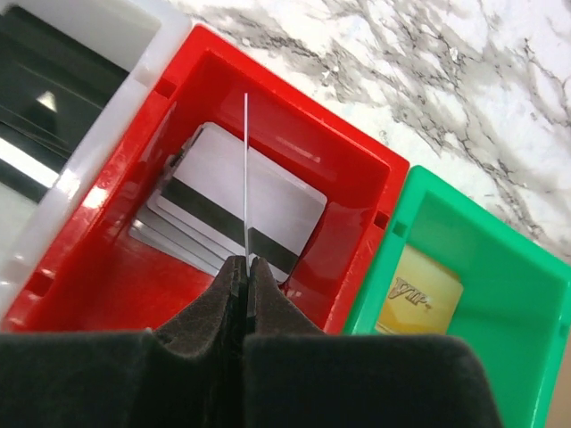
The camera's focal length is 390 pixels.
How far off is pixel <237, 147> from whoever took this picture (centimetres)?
22.4 centimetres.

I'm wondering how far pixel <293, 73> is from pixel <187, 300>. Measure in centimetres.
16.6 centimetres.

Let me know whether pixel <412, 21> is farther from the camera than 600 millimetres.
No.

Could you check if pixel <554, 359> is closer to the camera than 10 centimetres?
No.

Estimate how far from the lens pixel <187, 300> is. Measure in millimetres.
219 millimetres.

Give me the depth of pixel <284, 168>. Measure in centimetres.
23.3 centimetres.

